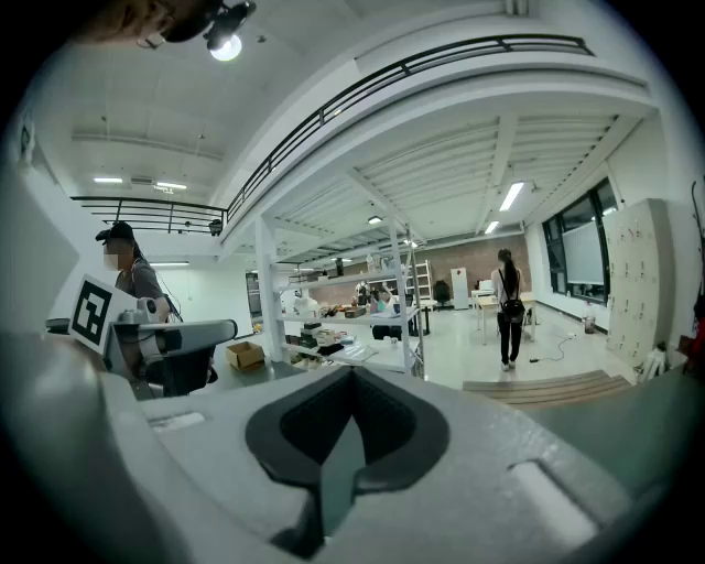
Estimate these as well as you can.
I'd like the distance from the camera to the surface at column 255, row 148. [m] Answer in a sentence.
The distance from the camera to the surface at column 255, row 148 is 2.40 metres.

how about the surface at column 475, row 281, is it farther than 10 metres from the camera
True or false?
False.

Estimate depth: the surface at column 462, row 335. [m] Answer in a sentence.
The distance between the lens and the surface at column 462, row 335 is 3.12 metres.

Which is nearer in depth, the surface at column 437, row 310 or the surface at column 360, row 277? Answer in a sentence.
Measured from the camera, the closer of the surface at column 437, row 310 and the surface at column 360, row 277 is the surface at column 360, row 277.

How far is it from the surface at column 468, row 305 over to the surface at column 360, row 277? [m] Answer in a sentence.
As the crow flies, the surface at column 468, row 305 to the surface at column 360, row 277 is 5.46 metres.

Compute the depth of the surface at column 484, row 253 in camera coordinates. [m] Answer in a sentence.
The z-distance from the camera to the surface at column 484, row 253 is 4.57 metres.

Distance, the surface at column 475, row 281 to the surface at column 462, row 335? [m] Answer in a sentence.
The 3D distance between the surface at column 475, row 281 and the surface at column 462, row 335 comes to 2.70 metres.

